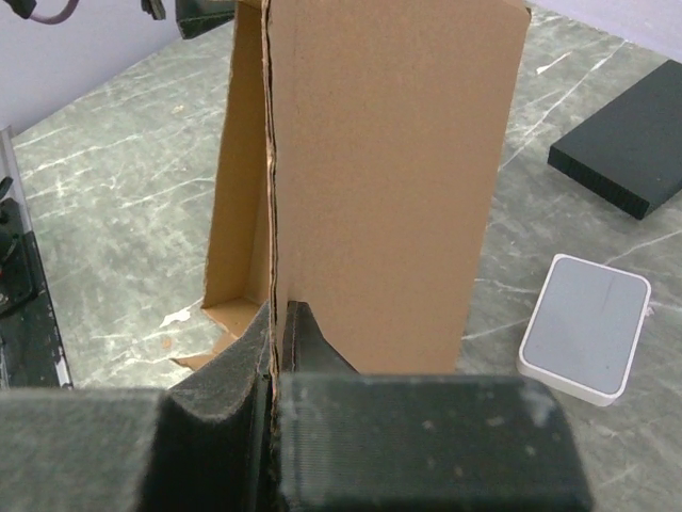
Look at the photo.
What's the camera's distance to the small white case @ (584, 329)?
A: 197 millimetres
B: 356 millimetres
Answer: B: 356 millimetres
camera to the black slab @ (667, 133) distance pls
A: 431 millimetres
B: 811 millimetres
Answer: A: 431 millimetres
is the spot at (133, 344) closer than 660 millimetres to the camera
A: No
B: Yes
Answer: B: Yes
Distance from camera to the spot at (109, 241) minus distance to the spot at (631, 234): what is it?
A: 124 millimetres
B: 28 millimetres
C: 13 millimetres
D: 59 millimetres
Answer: A: 124 millimetres
